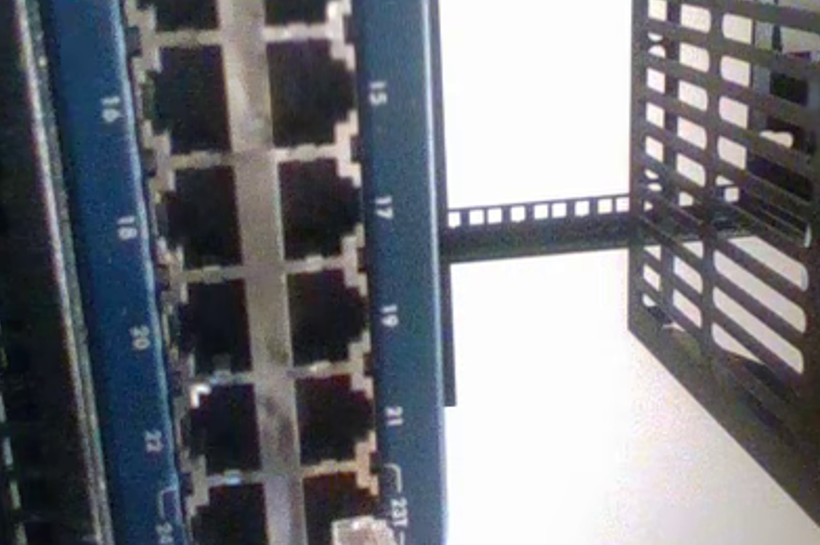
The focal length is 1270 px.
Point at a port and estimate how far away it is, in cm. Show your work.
Position in the image: (328, 319)
Opposite edges: (325, 271), (331, 359)
Span in the image = sqrt((331 - 325)**2 + (359 - 271)**2) = 88 px
Actual span ~ 1.2 cm
Distance = focal length * actual span / span in the image = 1270 * 1.2 / 88 = 17.3 cm
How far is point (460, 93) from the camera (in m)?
2.098
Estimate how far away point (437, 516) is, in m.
0.177
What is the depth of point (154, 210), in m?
0.157
